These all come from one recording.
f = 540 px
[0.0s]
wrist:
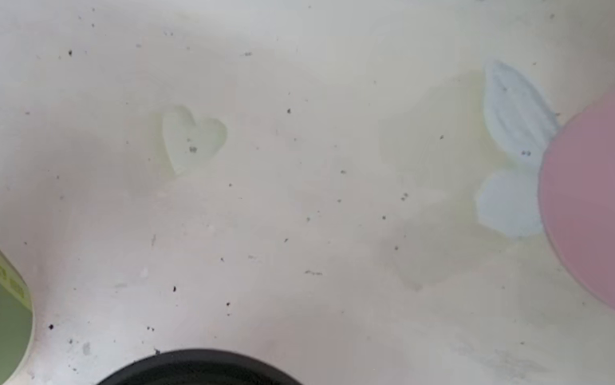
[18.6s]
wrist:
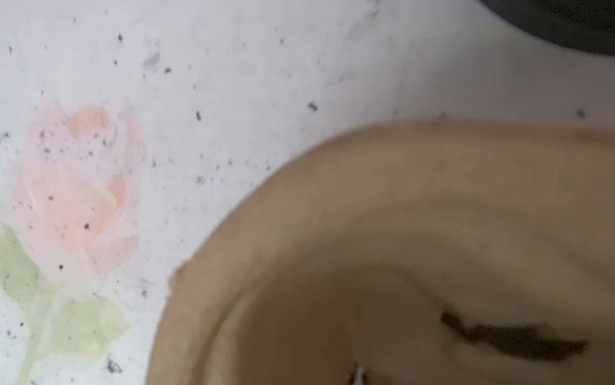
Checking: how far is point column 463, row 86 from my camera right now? Its depth is about 128 mm.
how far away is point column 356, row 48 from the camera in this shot Maybe 131 mm.
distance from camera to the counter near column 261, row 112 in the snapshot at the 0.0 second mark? Roughly 283 mm.
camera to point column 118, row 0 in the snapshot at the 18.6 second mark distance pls 140 mm.
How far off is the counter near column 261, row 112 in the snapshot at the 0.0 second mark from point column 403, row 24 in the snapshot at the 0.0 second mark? It comes to 88 mm.
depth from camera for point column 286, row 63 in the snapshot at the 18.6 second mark It's 134 mm away.
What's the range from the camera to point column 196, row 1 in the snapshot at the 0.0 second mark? That's 298 mm.
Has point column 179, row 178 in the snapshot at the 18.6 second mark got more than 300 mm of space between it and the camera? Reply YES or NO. NO
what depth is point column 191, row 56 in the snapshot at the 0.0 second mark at Point column 191, row 56 in the snapshot at the 0.0 second mark sits about 286 mm away.
